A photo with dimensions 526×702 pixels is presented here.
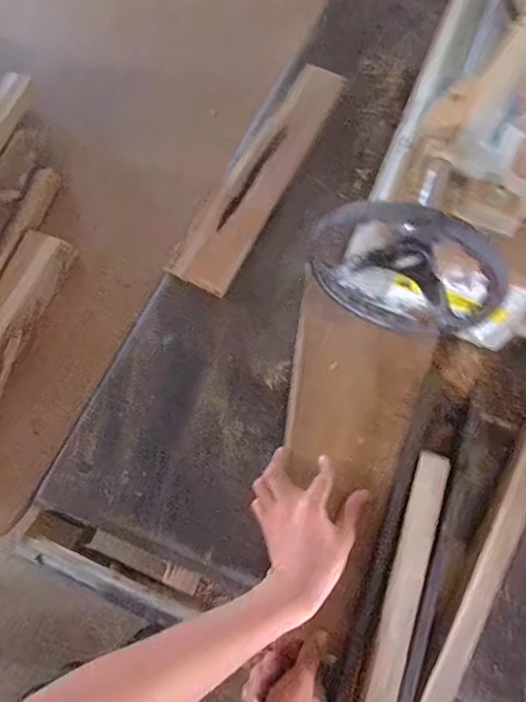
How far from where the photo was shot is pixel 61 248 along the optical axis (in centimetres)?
72.6

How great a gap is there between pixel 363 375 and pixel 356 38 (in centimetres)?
67.8

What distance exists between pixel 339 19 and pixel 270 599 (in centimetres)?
98.7

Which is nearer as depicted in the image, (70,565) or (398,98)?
(70,565)

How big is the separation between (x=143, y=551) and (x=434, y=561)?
0.34 metres

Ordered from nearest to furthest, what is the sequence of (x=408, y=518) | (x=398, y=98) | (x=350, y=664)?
(x=350, y=664)
(x=408, y=518)
(x=398, y=98)

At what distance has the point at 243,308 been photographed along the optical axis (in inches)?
27.28

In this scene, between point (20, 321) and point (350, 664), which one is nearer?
point (350, 664)

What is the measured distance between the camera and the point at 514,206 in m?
0.53

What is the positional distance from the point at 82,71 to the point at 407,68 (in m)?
0.85

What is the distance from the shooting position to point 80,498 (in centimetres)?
59.5

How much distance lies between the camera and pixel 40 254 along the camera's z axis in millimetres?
711

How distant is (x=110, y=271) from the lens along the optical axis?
752mm

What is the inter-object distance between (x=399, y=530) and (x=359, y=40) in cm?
86.8

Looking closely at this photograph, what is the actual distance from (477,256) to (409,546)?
0.32 metres

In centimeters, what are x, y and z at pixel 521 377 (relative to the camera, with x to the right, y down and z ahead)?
(36.1, 3.8, 66.3)

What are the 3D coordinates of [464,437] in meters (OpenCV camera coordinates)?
(0.245, 0.105, 0.576)

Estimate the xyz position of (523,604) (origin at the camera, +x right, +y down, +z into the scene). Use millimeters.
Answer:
(309, 301, 564)

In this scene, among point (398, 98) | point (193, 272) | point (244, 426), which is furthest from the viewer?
point (398, 98)

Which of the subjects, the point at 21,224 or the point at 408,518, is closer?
the point at 408,518

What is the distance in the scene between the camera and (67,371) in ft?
2.23

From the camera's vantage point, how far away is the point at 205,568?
1.839 ft

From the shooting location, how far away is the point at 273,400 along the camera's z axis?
25.20 inches
